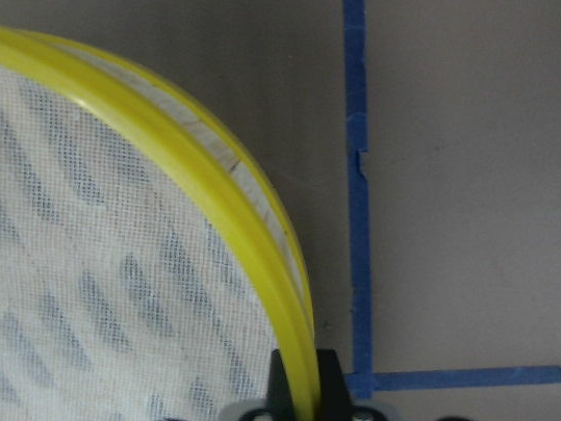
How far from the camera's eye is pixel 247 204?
12.2 cm

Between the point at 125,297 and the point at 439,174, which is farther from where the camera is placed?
the point at 439,174

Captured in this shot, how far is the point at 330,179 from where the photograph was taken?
0.769ft

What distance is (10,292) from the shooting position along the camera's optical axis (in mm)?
167

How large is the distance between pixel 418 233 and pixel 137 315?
5.53 inches

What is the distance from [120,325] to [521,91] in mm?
206

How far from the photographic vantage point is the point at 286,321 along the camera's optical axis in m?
0.122

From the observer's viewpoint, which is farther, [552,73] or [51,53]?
[552,73]

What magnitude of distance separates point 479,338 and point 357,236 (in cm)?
8.3

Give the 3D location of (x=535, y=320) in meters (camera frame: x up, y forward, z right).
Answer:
(-0.056, 0.250, 0.129)

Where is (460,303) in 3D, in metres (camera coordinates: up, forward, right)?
(-0.047, 0.247, 0.090)

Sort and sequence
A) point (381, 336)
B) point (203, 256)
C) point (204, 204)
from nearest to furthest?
1. point (204, 204)
2. point (203, 256)
3. point (381, 336)

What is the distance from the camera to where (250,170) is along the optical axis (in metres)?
0.149

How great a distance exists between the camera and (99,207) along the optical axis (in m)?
0.156

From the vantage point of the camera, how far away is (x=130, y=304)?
167 mm

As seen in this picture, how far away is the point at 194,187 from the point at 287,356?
48mm

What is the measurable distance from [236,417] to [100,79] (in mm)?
91

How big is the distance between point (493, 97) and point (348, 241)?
97 mm

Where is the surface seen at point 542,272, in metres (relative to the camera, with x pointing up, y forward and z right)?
(-0.031, 0.246, 0.131)

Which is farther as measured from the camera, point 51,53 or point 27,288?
point 27,288

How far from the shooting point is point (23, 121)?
5.94 inches

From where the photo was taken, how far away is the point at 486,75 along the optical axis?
230 mm

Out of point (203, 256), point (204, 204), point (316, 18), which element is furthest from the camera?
point (316, 18)
